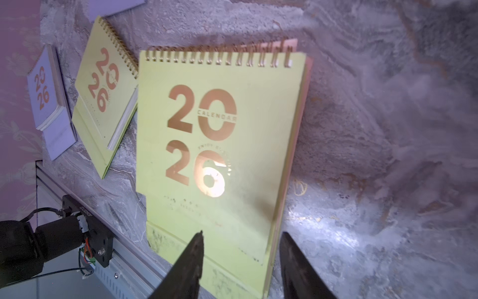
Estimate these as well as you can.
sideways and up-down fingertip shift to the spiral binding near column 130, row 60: 159mm left; 84mm up
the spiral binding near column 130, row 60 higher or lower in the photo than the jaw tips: higher
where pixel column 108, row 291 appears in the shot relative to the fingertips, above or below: below
